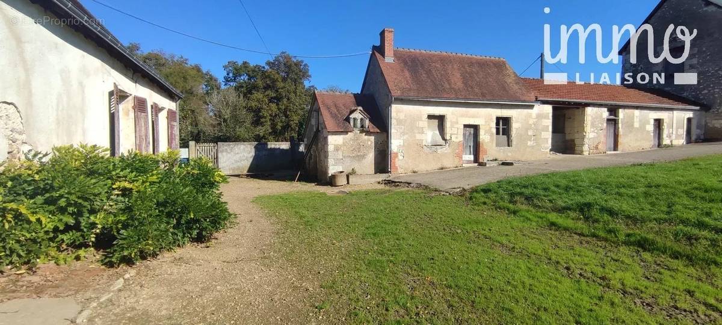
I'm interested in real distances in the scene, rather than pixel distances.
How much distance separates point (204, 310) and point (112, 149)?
14.4ft

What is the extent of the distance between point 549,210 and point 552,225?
781mm

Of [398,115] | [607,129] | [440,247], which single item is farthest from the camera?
[607,129]

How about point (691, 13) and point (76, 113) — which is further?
point (691, 13)

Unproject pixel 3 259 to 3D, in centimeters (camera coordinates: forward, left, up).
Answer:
(326, 325, -88)

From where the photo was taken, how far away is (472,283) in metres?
3.79

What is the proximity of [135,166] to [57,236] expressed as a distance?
1.15 meters

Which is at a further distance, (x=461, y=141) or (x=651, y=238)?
(x=461, y=141)

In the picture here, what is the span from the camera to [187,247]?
487 centimetres

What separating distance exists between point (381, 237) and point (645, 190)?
491 cm

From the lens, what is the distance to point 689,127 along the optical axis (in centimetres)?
1916

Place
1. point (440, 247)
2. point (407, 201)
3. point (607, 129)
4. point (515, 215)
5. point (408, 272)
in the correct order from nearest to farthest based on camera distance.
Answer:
point (408, 272) < point (440, 247) < point (515, 215) < point (407, 201) < point (607, 129)

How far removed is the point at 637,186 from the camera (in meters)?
6.79

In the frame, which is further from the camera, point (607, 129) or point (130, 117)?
point (607, 129)

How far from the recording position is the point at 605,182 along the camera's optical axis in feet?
24.1

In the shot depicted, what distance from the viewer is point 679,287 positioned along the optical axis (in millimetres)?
3674

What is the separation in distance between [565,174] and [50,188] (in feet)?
32.5

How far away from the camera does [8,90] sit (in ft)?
13.0

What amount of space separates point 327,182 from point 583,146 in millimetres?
12172

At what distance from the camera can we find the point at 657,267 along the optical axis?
13.8ft

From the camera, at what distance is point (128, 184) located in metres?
4.11

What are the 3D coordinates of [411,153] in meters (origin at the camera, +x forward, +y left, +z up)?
(14.14, -2.00, 0.34)

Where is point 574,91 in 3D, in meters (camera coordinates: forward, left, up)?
(17.27, -10.29, 3.43)
